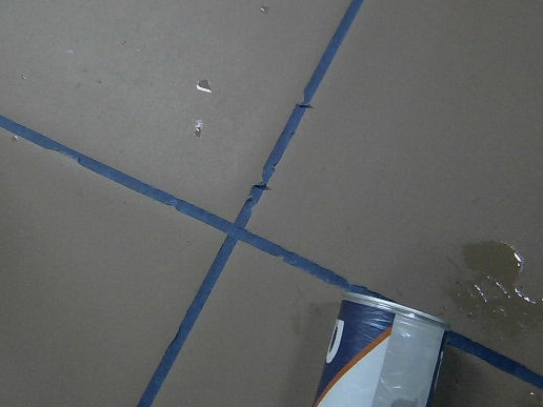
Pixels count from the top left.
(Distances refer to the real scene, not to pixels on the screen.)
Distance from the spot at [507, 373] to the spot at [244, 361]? 19.6 centimeters
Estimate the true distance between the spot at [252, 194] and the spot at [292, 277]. 7.8 centimeters
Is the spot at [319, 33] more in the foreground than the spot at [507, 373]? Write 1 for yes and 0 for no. 0
